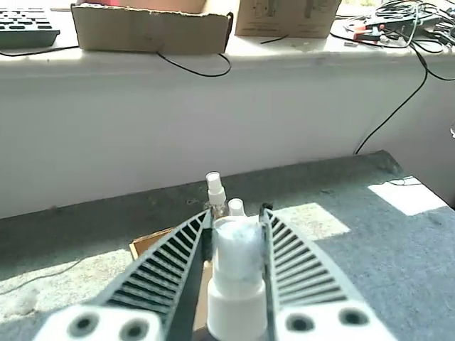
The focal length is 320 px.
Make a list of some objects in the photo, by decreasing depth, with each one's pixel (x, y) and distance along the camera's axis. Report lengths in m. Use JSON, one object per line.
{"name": "cardboard box", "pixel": [300, 18], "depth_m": 0.522}
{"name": "cardboard box", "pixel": [97, 27], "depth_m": 0.369}
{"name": "black keyboard", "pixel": [20, 28], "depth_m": 0.359}

